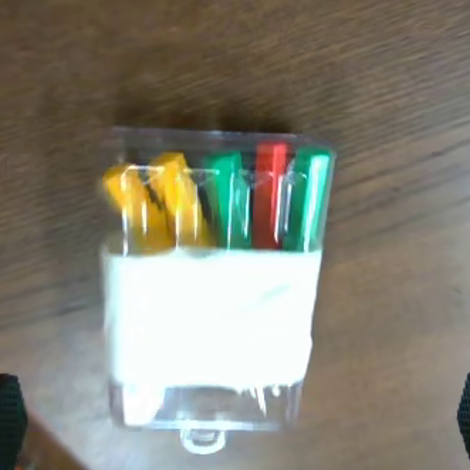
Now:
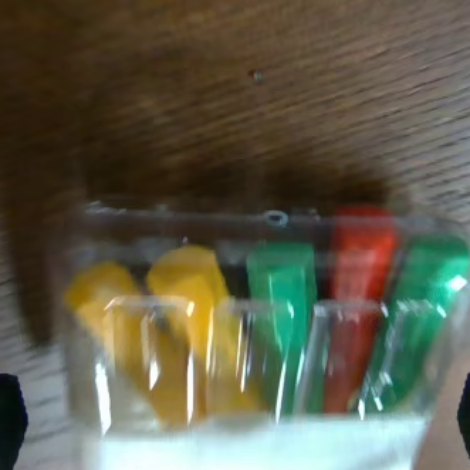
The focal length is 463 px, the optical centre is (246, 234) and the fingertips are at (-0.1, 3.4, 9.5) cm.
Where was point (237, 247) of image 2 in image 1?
[197, 150]
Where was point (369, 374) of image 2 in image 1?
[277, 223]
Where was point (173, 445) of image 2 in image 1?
[161, 262]
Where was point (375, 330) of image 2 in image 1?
[277, 190]
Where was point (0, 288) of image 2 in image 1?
[61, 192]
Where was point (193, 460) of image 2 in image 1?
[173, 274]
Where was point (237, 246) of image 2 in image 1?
[198, 154]
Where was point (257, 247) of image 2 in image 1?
[209, 154]
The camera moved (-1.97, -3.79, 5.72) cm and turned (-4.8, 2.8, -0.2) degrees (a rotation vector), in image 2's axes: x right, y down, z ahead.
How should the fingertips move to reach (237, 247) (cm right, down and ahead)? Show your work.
In image 1: (197, 150)
Lens distortion: small
Without the rotation = (197, 150) rotated by (4.8, -2.8, 0.2) degrees = (173, 108)
Disparity in y = 108 - 247 = -139 px
Pixels from centre = 108 - 234 = -126 px
Depth = (focal length · move down - pixels from centre · move ahead) / disparity = (463 · (-3.79) - (-126) · 5.72) / (-139) = (-1754.77 - (-720.72)) / (-139) = -1034.05 / (-139) = 7.4 cm
Right of the camera = (x - centre x) · depth / focal length = (237 - 246) · 7.4 / 463 = -0.1 cm
Down from the camera = (y - centre y) · depth / focal length = (247 - 234) · 7.4 / 463 = 0.2 cm
From the fingertips = (right, down, depth) - fingertips = (-0.1, 0.2, 7.4) - (-0.1, 3.4, 9.5) = (0.0, -3.2, -2.1) cm
Between the fingers? no
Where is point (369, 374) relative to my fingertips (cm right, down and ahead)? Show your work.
In image 1: (277, 223)
Lens distortion: small
Without the rotation = (277, 223) rotated by (4.8, -2.8, 0.2) degrees = (255, 184)
Disparity in y = 184 - 374 = -190 px
Pixels from centre = 184 - 234 = -50 px
Depth = (focal length · move down - pixels from centre · move ahead) / disparity = (463 · (-3.79) - (-50) · 5.72) / (-190) = (-1754.77 - (-286)) / (-190) = -1468.77 / (-190) = 7.7 cm
Right of the camera = (x - centre x) · depth / focal length = (369 - 246) · 7.7 / 463 = 2.0 cm
Down from the camera = (y - centre y) · depth / focal length = (374 - 234) · 7.7 / 463 = 2.3 cm
From the fingertips = (right, down, depth) - fingertips = (2.0, 2.3, 7.7) - (-0.1, 3.4, 9.5) = (2.1, -1.1, -1.8) cm
Between the fingers? maybe
